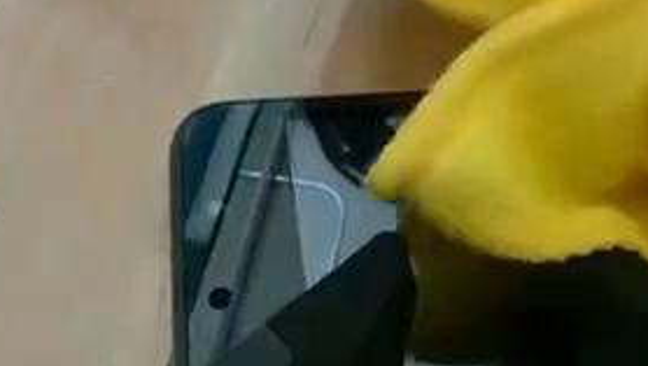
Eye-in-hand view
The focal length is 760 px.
1. I want to know how far the spot at (x=166, y=257) is from the camera.
A. 55 mm
B. 81 mm
C. 120 mm
C
2. I want to know how far the black smartphone at (x=280, y=241) is from the camera.
A. 41 mm
B. 71 mm
C. 123 mm
C
3. I want to know how far the spot at (x=334, y=343) is from the camera.
A. 50 mm
B. 71 mm
B
